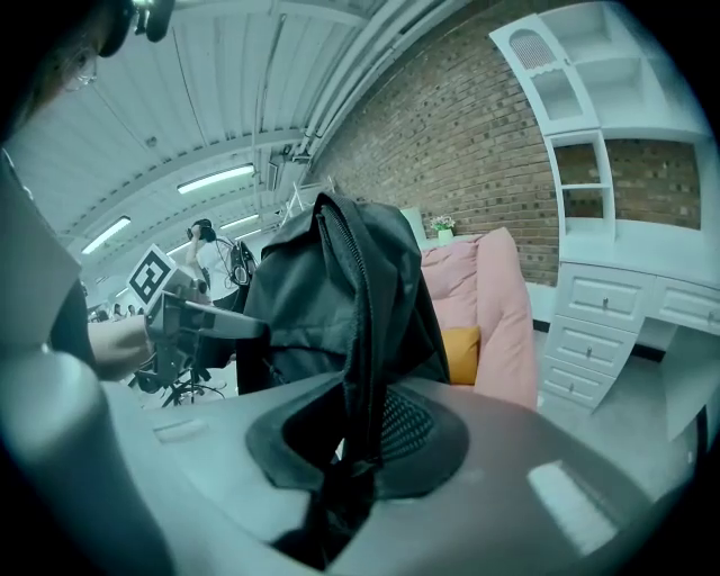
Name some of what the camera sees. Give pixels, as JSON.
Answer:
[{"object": "brick wall", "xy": [473, 136]}]

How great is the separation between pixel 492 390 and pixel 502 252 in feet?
1.397

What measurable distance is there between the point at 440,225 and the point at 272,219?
439.5cm

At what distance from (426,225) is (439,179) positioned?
17.67 inches

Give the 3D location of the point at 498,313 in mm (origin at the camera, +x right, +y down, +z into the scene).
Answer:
(418, 74, 421)

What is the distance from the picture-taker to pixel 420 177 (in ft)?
4.456

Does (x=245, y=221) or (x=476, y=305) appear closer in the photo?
(x=476, y=305)

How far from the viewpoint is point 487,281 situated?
0.490m

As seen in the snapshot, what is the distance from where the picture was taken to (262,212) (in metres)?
3.874

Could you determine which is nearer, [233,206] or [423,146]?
[423,146]

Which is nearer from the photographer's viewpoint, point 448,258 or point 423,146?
point 448,258

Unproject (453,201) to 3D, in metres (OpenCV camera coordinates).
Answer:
(0.791, -0.724, 1.218)

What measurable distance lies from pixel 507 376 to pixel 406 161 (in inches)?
70.98

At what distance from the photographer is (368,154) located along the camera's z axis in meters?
1.710

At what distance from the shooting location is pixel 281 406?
6.3 cm

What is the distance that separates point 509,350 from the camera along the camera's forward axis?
33.7 cm

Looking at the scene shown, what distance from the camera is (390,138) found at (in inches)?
54.06

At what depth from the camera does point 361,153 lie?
1780 millimetres
